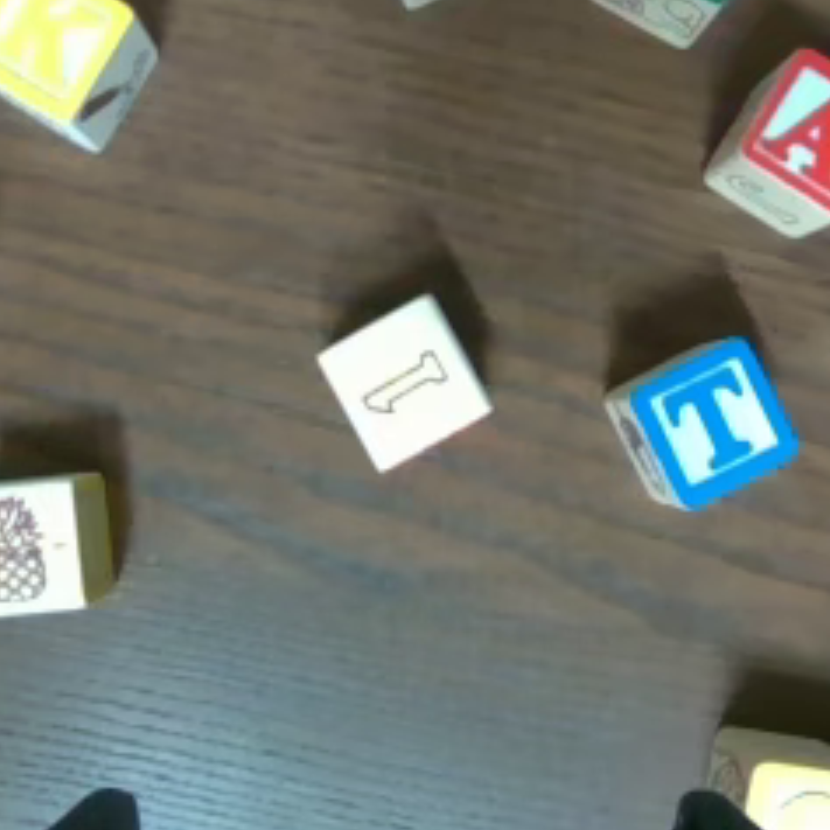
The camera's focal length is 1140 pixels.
If the arm is centered on the red-lettered cube @ 810,141 and needs to be centered on the yellow-faced cube @ 54,47, does it move left or right in the camera view?
A) right
B) left

B) left

In the picture, if the blue-lettered cube @ 702,418 slid a little to the right, would the sideways gap between the blue-lettered cube @ 702,418 and the yellow-faced cube @ 54,47 widen?
A) no
B) yes

B) yes

